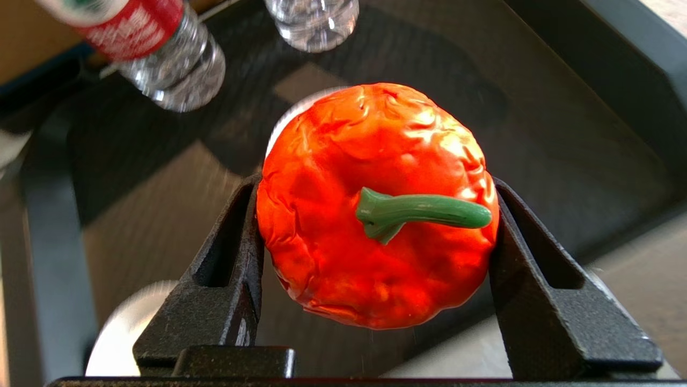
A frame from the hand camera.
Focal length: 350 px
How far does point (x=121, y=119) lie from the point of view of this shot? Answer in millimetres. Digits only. 295
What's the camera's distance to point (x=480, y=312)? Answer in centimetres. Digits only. 19.1
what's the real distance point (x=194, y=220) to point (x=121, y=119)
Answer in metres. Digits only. 0.126
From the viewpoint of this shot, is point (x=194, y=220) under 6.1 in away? No
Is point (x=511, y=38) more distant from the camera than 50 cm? No
